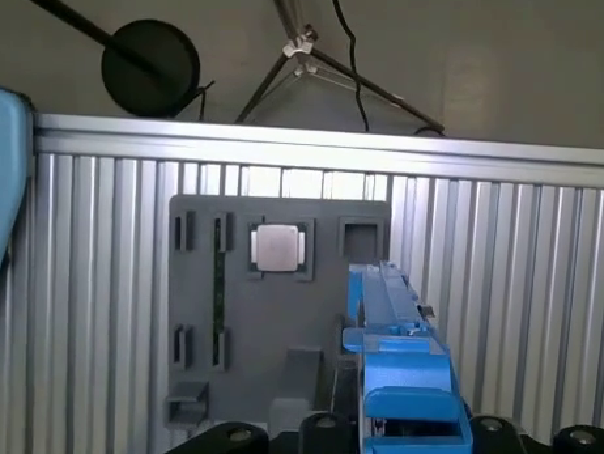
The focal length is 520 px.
Question: Determine whether pixel (264, 113) or the gray holder plate at (281, 298) is closer to the camera.
Answer: The gray holder plate at (281, 298).

Question: Which is at less depth: the small square chip at (277, 247) or pixel (255, 60)?
Answer: The small square chip at (277, 247).

Question: need distance the gray holder plate at (281, 298) to the small square chip at (277, 247)
Measure in cm.
Answer: 5.0 cm.

Question: Camera-to-pixel (445, 170) range, in cm?
Answer: 47.7 cm.

Question: So how far away from us is pixel (196, 219) in this picture, in cm?
Answer: 48.3 cm.

